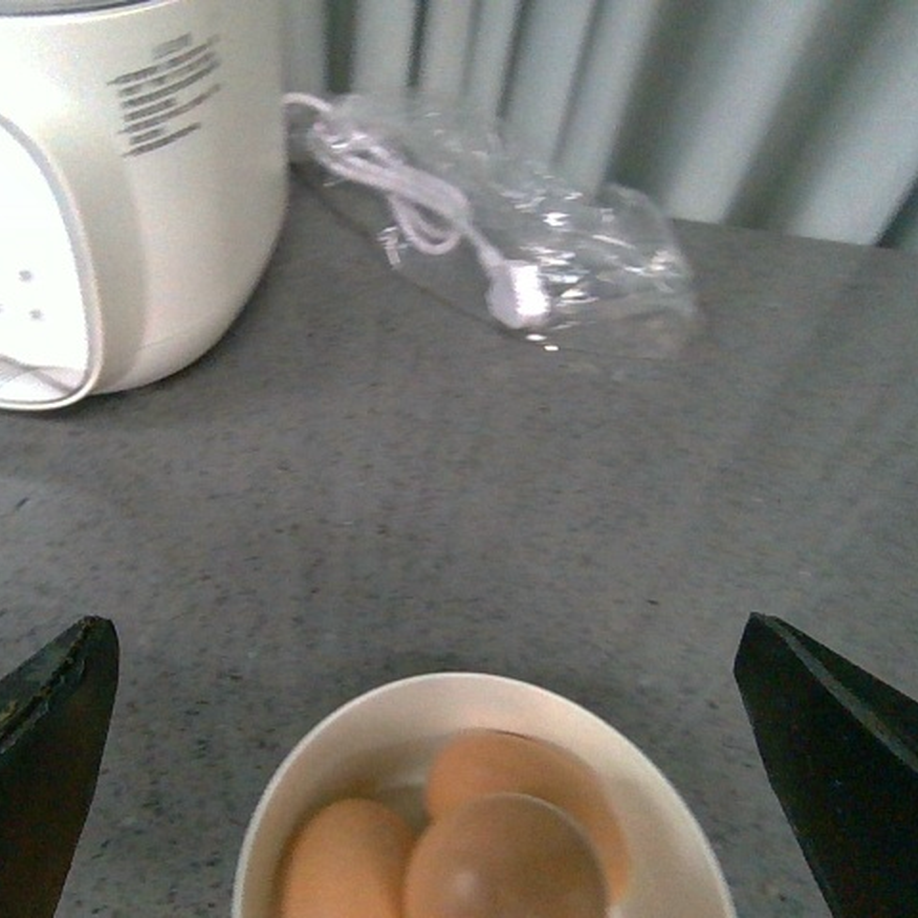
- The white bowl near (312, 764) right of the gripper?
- Nope
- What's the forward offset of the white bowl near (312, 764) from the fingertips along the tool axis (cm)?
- Around 5.7 centimetres forward.
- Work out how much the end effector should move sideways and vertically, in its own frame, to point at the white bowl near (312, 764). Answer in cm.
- It's 1.9 centimetres left and 9.6 centimetres down.
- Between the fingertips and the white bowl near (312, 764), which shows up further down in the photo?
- The white bowl near (312, 764) is further down in the photo.
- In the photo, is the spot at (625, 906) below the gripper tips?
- Yep.
